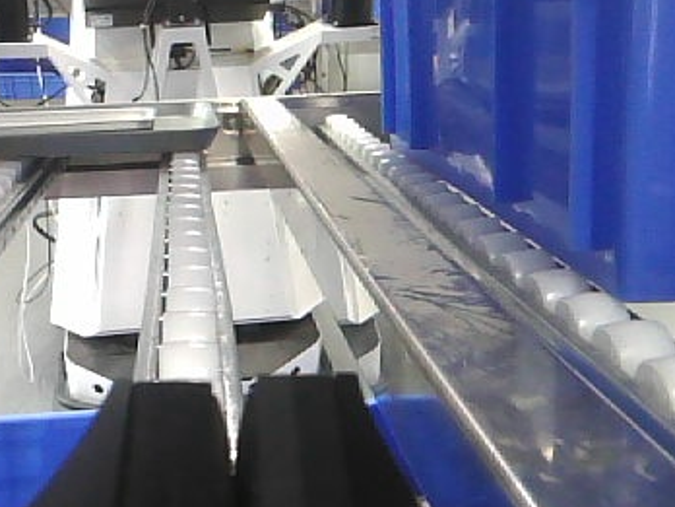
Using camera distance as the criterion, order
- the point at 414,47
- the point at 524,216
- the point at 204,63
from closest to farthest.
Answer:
the point at 524,216 < the point at 414,47 < the point at 204,63

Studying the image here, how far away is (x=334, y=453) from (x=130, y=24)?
183.3 centimetres

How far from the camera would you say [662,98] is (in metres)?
0.369

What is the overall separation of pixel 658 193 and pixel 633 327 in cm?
5.2

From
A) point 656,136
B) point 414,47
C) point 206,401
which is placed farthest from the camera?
point 414,47

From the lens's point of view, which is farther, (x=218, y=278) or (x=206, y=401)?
(x=218, y=278)

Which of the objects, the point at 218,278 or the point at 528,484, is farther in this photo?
the point at 218,278

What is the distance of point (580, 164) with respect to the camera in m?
0.411

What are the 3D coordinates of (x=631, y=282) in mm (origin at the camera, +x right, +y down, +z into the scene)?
(113, 11, 391)

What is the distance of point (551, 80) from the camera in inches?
17.60

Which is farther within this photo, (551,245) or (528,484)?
(551,245)

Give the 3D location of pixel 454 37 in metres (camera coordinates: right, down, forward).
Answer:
(0.073, -0.134, 0.602)

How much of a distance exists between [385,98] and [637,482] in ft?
1.893

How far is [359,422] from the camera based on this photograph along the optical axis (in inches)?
4.19

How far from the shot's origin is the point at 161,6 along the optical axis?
5.583ft

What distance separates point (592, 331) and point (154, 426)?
12.15 inches

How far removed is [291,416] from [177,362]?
25.2 centimetres

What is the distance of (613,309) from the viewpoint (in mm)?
391

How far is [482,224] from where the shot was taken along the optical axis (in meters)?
0.535

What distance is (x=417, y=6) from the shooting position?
2.252 feet

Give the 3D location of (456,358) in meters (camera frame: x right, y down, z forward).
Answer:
(0.035, 0.031, 0.289)

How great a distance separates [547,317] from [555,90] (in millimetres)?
104

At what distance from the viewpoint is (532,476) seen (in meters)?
0.232
